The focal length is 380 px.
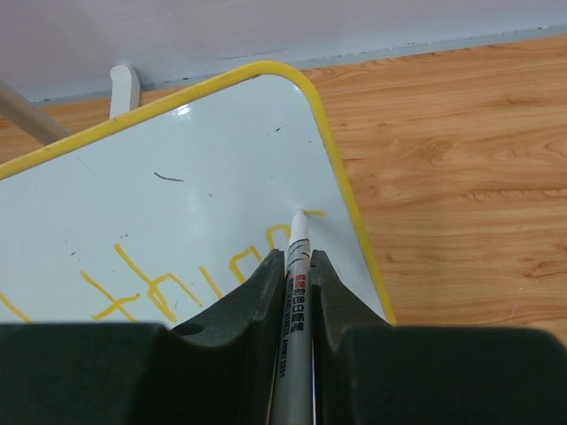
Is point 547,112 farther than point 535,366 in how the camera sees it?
Yes

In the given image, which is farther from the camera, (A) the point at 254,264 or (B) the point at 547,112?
(B) the point at 547,112

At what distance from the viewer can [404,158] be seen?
0.40 meters

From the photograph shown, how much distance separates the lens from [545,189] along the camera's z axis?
347 mm

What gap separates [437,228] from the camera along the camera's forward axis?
1.177ft

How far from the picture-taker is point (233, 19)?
464 mm

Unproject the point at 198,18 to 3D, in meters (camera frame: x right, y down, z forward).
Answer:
(-0.101, -0.234, 0.463)

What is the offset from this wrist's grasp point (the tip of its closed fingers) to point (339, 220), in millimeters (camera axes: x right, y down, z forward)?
(23, -15, 46)

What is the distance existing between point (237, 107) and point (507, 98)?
36.0 cm

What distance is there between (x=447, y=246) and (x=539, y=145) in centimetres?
14.8

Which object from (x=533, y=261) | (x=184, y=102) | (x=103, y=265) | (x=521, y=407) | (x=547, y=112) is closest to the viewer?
(x=521, y=407)

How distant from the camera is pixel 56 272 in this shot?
0.641 feet

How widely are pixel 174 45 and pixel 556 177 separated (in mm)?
472

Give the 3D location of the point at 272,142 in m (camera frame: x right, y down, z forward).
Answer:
(-0.005, -0.032, 0.176)

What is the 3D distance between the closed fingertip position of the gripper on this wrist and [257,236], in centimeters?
4.9

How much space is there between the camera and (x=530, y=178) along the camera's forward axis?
35.5cm

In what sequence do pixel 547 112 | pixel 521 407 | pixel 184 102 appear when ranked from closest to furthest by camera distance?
1. pixel 521 407
2. pixel 184 102
3. pixel 547 112

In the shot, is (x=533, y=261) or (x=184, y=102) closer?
(x=184, y=102)

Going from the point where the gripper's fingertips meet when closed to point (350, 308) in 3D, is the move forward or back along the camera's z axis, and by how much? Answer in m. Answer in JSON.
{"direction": "back", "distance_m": 0.060}

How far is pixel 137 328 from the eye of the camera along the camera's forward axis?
0.117 ft

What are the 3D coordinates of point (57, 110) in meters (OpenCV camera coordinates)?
(-0.324, -0.148, 0.572)

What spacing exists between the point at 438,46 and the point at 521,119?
0.487 feet

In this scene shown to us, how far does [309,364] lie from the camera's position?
0.300 ft

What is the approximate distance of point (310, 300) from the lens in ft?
0.36

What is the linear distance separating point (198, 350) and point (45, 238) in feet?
0.58

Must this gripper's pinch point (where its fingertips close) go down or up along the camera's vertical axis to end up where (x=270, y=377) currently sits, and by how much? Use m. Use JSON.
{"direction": "down", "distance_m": 0.022}

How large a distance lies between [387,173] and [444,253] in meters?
0.10
